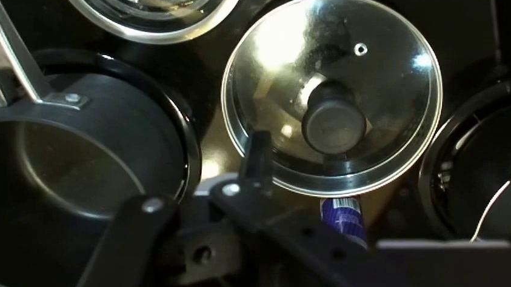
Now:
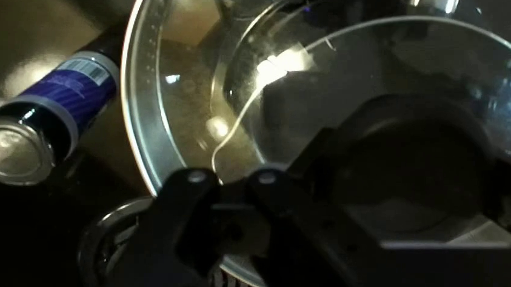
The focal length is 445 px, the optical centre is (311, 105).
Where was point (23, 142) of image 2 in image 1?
hidden
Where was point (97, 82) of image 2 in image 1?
[357, 211]
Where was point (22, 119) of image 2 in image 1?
hidden
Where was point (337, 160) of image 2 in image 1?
moved
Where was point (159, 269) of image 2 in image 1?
on the gripper
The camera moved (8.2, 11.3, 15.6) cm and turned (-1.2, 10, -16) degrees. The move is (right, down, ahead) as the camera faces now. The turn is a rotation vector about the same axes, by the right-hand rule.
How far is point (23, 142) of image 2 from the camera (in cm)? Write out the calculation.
In image 1: hidden, so can't triangulate
Depth ≈ 23.3 cm
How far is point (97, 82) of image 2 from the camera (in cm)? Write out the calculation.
In image 1: (357, 211)
Lens distortion: small
Without the rotation = (357, 211) rotated by (1.2, -10, 16) degrees = (250, 199)
Shift in x = 250 − 97 = 153 px
Pixels from centre = 250 − 311 = -61 px
Depth = (focal length × move right − pixels from centre × move ahead) / shift = (445 × 8.2 − (-61) × 15.6) / 153 = (3649 − (-951.6)) / 153 = 4600.6 / 153 = 30.1 cm
